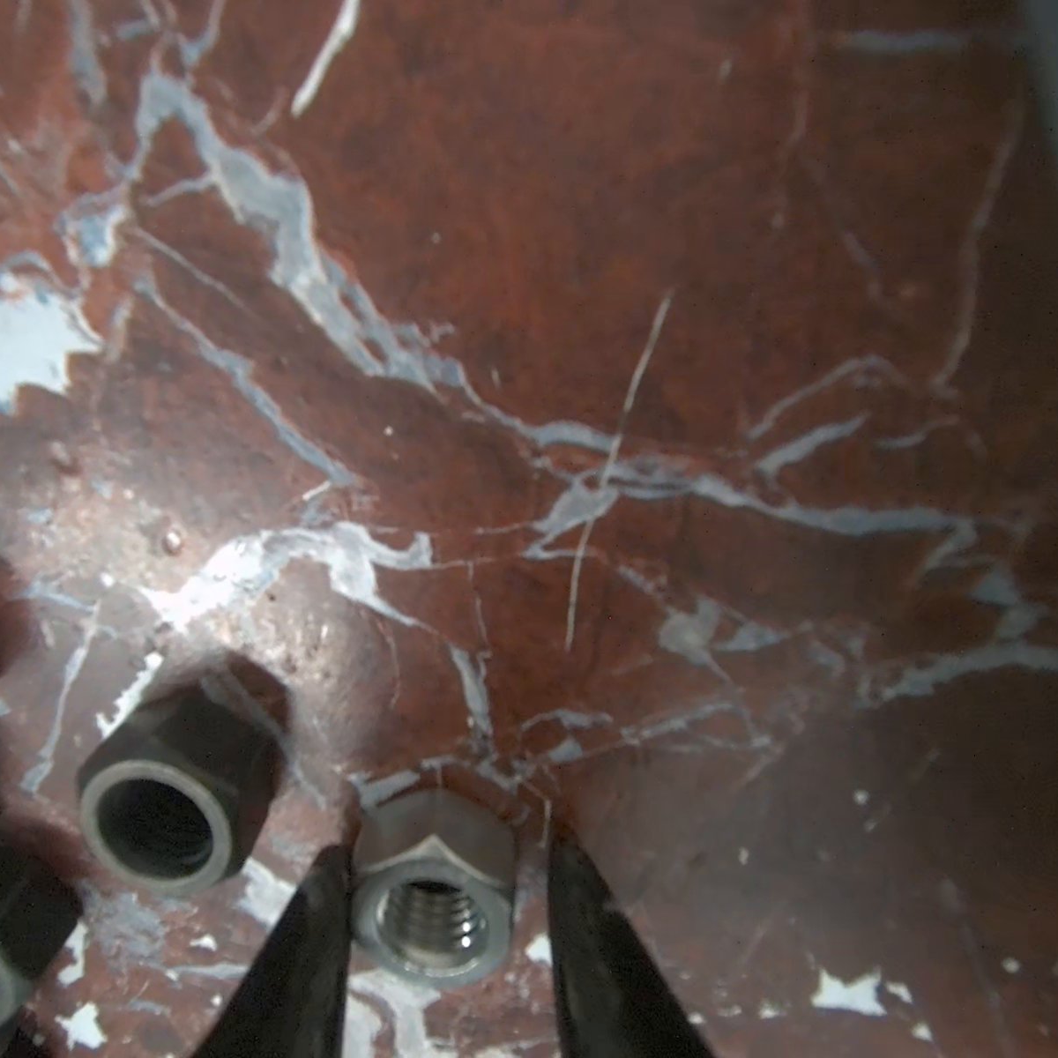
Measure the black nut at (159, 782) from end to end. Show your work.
Physical span: about 2.5 cm
Edge pixels: (102, 744), (253, 844)
Apparent span = sqrt((253 - 102)^2 + (844 - 744)^2) = 181 px
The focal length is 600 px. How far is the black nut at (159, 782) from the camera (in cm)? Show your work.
Depth = focal length * physical span / apparent span = 600 * 2.5 / 181 = 8.3 cm
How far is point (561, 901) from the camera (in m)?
0.081
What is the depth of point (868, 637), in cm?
7.9
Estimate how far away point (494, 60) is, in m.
0.063
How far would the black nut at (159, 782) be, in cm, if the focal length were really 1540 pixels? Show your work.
Depth = focal length * physical span / apparent span = 1540 * 2.5 / 181 = 21.3 cm
